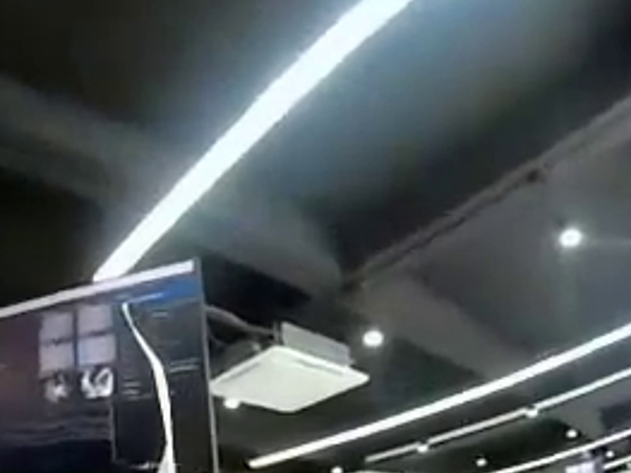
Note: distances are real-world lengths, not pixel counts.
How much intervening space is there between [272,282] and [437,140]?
4.660 feet

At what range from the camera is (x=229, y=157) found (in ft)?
6.36

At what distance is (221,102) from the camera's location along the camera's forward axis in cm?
235.9

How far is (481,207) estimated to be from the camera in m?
2.90

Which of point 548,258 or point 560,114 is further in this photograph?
point 548,258

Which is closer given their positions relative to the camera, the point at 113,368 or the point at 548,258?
the point at 113,368

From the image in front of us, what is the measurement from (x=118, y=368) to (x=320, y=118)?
192.7 centimetres

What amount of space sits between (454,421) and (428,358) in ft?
5.53

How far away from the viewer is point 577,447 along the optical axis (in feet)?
20.22

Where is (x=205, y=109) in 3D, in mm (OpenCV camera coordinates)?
(-504, -630, 2380)

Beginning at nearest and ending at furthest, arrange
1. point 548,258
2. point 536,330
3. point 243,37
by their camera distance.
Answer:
1. point 243,37
2. point 548,258
3. point 536,330

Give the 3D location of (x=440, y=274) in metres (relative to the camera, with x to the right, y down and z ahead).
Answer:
(0.857, 0.229, 3.382)

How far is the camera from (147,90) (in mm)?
2257

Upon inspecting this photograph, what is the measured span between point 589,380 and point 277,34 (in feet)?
15.86

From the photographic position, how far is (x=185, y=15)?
6.621 feet

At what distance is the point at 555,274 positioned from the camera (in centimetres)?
342.7

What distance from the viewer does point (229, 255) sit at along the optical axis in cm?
308.3

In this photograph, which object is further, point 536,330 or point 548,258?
point 536,330

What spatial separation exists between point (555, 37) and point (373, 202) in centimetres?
141.8

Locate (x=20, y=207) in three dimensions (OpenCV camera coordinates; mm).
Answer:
(-1679, -225, 2581)

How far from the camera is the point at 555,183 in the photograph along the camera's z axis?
278.7 centimetres

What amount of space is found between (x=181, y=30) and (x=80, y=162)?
93.7 centimetres

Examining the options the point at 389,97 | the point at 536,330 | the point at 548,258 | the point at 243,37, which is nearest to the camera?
the point at 243,37
